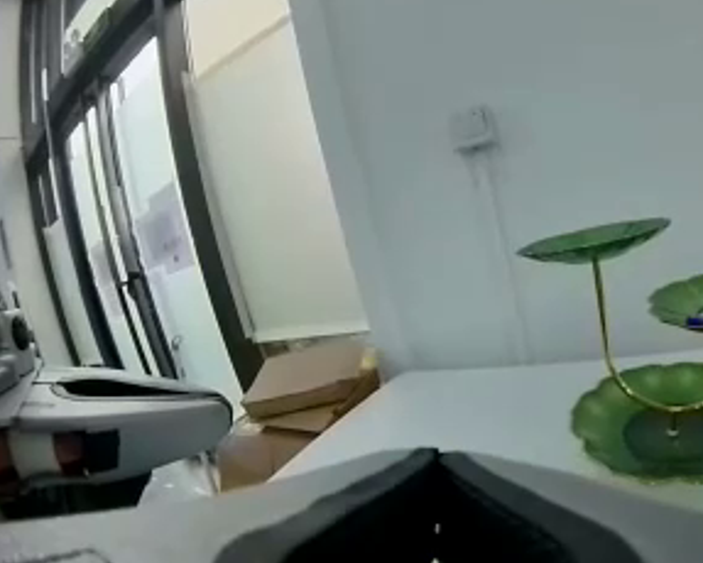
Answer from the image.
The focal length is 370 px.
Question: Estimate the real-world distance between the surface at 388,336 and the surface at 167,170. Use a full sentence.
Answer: The vector from the surface at 388,336 to the surface at 167,170 has a length of 4.7 feet.

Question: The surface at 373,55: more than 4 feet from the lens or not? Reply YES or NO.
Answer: NO

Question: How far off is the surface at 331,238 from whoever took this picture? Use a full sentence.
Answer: The estimated depth of the surface at 331,238 from the camera is 4.3 feet.

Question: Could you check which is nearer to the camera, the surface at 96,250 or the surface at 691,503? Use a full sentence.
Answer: Between the surface at 96,250 and the surface at 691,503, the lens is nearest to the surface at 691,503.

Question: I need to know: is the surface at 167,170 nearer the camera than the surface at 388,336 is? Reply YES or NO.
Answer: NO

